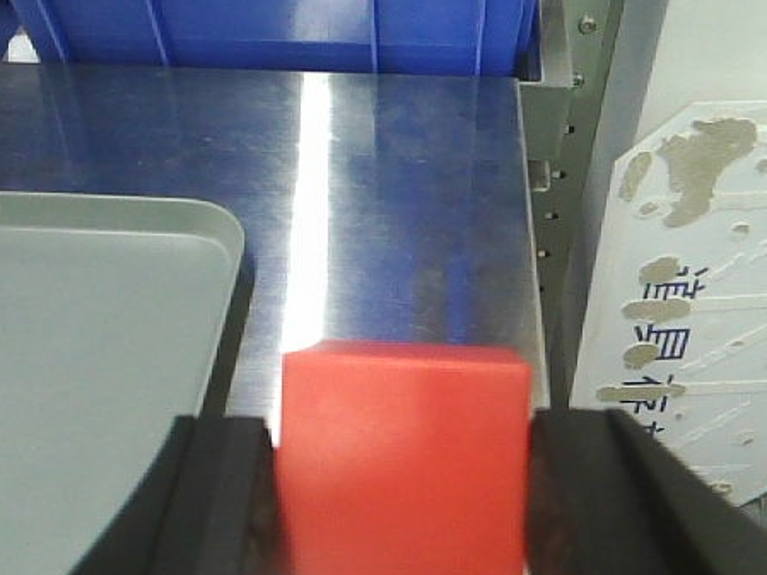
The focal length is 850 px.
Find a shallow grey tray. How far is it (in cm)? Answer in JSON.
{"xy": [35, 333], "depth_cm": 37.1}
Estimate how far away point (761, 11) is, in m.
0.744
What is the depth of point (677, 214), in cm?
86.2
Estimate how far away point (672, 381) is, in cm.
103.1
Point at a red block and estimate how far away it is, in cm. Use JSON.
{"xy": [403, 435], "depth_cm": 10.7}
